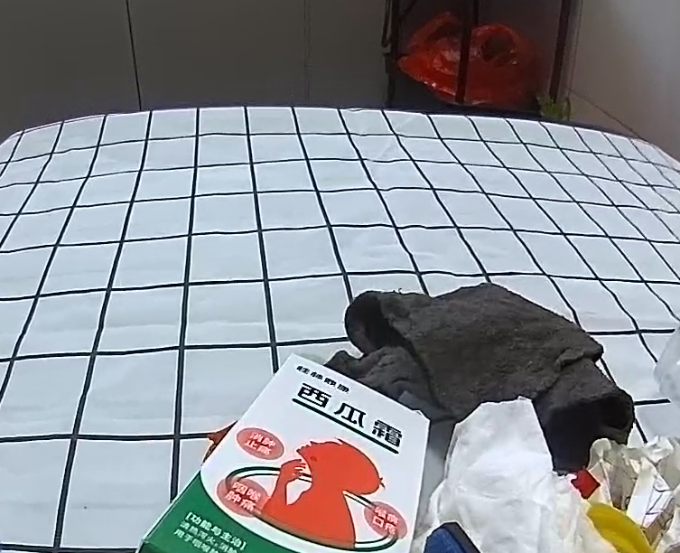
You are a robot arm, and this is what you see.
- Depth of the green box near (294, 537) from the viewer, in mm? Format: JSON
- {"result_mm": 99}
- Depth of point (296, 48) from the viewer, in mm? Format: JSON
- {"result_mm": 1100}
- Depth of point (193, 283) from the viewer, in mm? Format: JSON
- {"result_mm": 265}
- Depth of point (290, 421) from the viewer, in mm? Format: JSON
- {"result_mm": 137}
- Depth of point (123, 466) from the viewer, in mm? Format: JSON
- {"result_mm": 175}
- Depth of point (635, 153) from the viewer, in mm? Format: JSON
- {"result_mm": 502}
